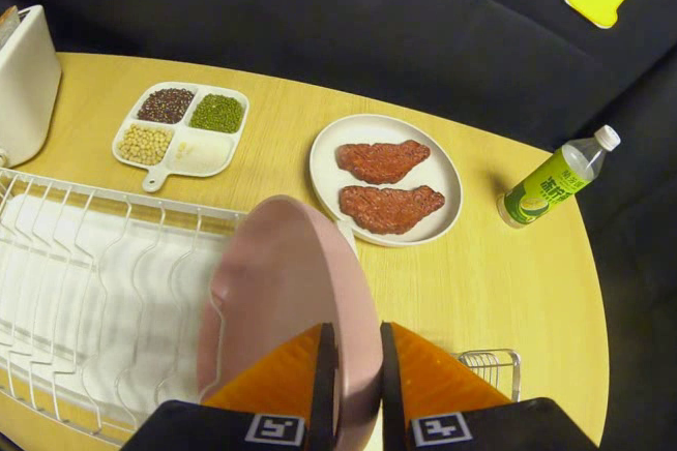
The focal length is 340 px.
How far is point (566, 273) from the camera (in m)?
0.443
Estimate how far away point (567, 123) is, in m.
0.735
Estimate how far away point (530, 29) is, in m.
0.486
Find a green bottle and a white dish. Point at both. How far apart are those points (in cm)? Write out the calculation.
Green bottle: at (572, 167), depth ≈ 35.2 cm
White dish: at (360, 128), depth ≈ 46.3 cm
Difference in the image plane ≈ 26.4 cm
Depth difference = 46.3 − 35.2 = 11.1 cm
Straight-line distance = √(difference in the image plane² + depth difference²) = √(26.4² + 11.1²) = 28.6 cm
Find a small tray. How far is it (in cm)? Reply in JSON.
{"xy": [185, 136], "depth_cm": 37.6}
